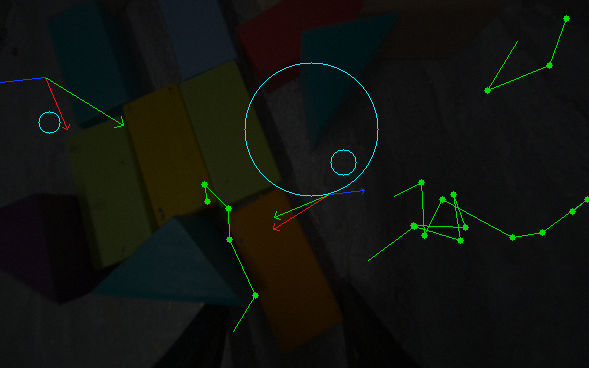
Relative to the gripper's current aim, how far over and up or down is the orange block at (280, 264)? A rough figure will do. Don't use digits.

Left zero centimetres and up two centimetres

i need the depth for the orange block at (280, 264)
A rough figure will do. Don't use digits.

Eight centimetres

